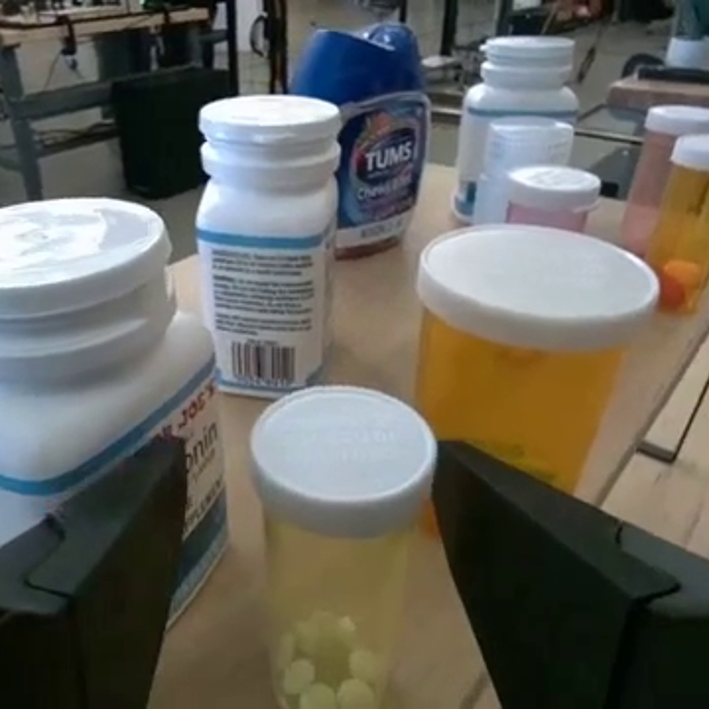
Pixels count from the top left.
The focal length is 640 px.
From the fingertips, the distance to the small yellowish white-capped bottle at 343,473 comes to 0.023 meters.
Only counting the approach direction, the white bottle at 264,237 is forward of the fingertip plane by 0.078 meters.
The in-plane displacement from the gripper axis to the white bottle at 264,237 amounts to 0.010 meters left and 0.027 meters up.
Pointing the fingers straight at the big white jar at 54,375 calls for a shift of 0.038 meters left and 0.024 meters up.
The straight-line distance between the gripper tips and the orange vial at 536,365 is 0.044 meters.
